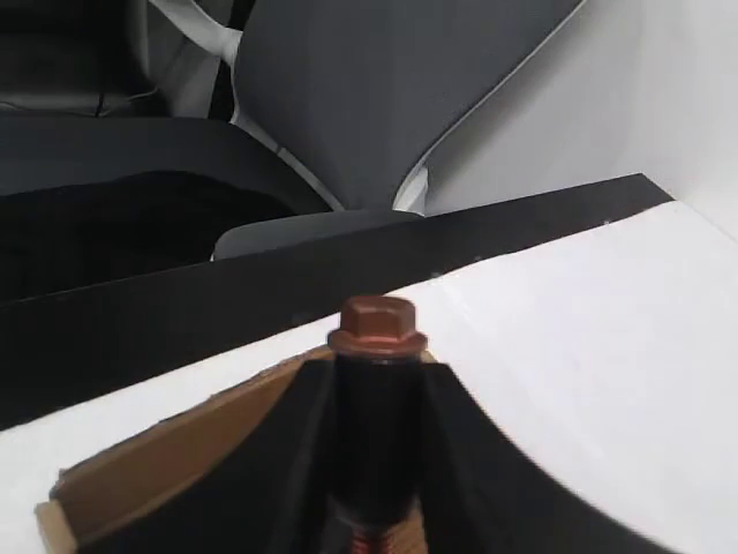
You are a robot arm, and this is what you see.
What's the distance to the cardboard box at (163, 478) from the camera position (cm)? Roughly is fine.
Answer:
Roughly 21 centimetres.
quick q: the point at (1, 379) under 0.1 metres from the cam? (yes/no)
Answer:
no
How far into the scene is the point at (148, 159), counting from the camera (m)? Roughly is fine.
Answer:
Somewhere near 0.81 metres.
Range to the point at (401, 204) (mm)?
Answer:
Roughly 697 millimetres.
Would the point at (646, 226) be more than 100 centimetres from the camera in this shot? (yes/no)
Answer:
no
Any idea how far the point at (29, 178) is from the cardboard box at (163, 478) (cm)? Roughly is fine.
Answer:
I get 63 centimetres.
